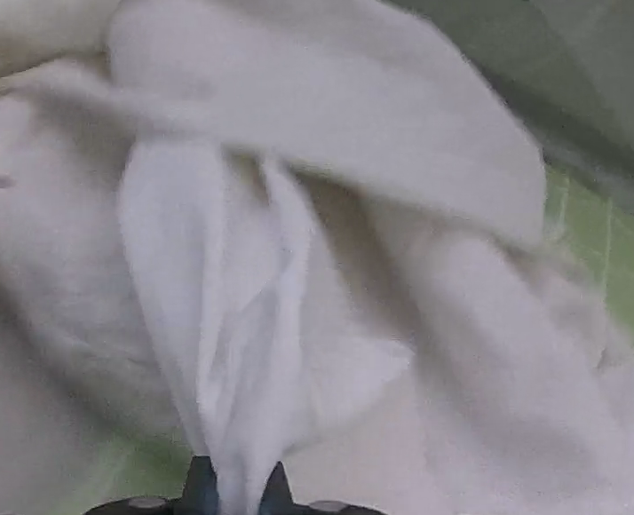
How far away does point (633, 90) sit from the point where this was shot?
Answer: 43.2 centimetres from the camera.
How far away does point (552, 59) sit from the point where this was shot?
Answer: 43.3 centimetres from the camera.
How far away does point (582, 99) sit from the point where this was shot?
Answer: 45.2 centimetres from the camera.
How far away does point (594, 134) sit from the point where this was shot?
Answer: 47.5 centimetres from the camera.
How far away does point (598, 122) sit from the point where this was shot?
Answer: 46.4 centimetres from the camera.
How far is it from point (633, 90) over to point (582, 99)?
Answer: That's roughly 4.1 centimetres.
